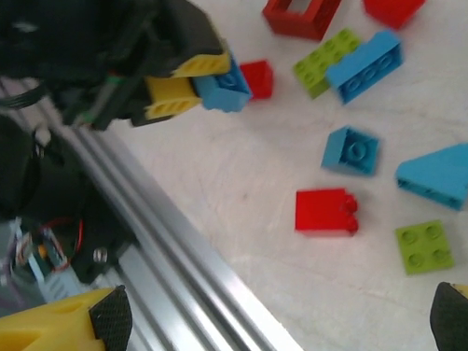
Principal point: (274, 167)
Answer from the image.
Give the small green square's coordinates in the camera frame, in centimeters, with axes x right, y down, z forward. [10.1, 5.3, 24.7]
Relative to the camera, where is the blue wedge? Axes are x right, y down, z forward; units are centimeters. [11.3, 0.6, 24.6]
Relative to the camera, where is the loose legos? Axes are x right, y down, z forward; units are centimeters. [6.4, -1.5, 29.4]
